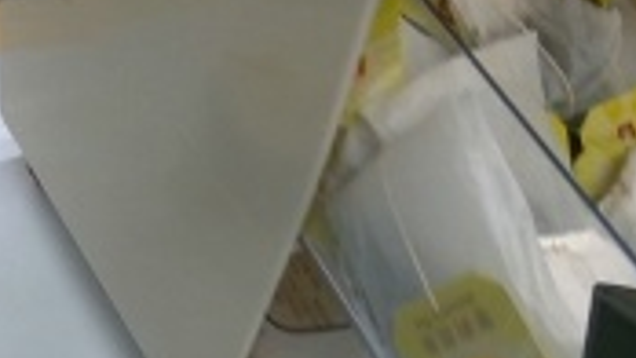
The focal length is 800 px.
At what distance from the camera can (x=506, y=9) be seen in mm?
177

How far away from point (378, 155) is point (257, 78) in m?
0.03

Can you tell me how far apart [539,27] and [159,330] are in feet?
0.40

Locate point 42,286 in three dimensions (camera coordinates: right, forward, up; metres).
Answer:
(-0.095, 0.262, -0.037)

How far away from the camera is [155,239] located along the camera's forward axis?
0.666 ft

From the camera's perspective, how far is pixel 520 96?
6.38 inches

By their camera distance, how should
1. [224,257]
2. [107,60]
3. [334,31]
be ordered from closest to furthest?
1. [334,31]
2. [224,257]
3. [107,60]

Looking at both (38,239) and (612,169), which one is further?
(38,239)

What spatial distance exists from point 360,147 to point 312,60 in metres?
0.02

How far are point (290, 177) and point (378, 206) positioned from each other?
18 millimetres

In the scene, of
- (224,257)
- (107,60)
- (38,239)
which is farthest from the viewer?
(38,239)

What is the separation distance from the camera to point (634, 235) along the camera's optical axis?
0.581 feet

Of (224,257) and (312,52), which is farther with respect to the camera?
(224,257)

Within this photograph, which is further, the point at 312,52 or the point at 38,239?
the point at 38,239

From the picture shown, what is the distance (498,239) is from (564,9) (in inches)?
2.88

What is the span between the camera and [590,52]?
18.0cm

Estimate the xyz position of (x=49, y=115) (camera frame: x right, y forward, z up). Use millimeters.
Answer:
(-85, 245, 20)

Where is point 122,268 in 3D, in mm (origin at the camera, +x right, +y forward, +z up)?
(-57, 226, -26)

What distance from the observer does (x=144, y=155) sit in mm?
197

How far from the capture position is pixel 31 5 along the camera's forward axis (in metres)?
0.23

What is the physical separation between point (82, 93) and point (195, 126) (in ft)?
0.20

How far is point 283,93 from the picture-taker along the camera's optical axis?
0.477ft

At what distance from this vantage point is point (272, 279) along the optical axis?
0.16 m
